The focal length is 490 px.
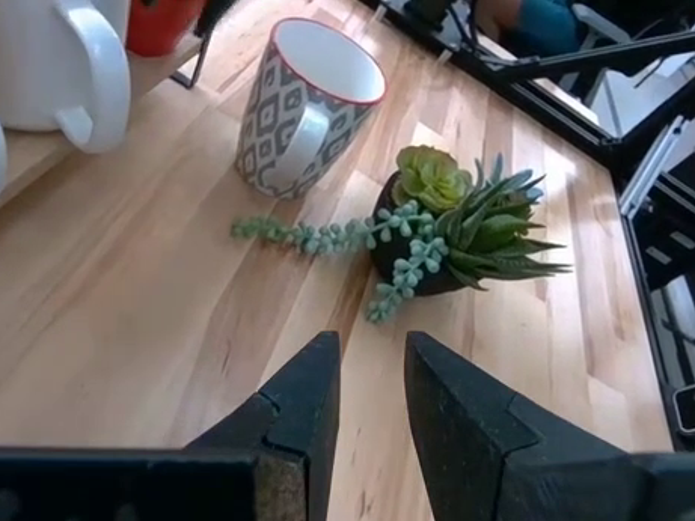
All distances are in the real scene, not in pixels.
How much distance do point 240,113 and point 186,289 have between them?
0.186 m

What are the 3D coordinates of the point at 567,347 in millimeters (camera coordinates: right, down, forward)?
(198, 78, 444)

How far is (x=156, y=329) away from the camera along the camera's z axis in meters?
0.268

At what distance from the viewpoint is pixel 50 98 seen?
232mm

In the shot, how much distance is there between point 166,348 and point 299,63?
0.215 meters

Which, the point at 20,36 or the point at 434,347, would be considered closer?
the point at 434,347

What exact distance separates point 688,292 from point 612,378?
285.1cm

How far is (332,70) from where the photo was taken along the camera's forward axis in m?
0.356

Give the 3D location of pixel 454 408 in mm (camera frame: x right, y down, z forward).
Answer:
(16, 22, 74)

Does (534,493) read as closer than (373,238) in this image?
Yes

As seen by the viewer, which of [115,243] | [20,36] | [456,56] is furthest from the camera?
[456,56]

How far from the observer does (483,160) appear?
1.899 ft

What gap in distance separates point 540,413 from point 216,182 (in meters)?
0.319

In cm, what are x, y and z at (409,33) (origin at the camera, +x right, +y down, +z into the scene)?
(8.6, -31.7, 68.9)

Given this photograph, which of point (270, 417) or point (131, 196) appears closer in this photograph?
point (270, 417)

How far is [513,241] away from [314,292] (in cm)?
13.5

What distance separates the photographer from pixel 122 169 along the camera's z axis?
1.049 ft

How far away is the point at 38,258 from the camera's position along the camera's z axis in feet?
0.848

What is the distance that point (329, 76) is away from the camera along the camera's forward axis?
14.09 inches

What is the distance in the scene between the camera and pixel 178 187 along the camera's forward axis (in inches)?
13.13

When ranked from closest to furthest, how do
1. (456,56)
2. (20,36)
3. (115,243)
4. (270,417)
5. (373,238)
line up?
(270,417)
(20,36)
(115,243)
(373,238)
(456,56)

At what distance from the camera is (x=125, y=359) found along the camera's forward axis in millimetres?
251

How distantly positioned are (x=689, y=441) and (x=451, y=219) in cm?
31.7
